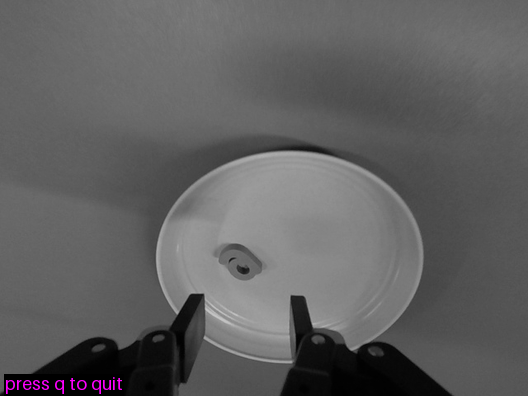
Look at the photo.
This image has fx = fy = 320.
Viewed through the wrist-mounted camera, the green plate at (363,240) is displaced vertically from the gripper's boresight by 0.9 inches up.
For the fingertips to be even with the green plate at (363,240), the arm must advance 3.6 inches.
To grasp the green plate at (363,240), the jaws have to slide right.
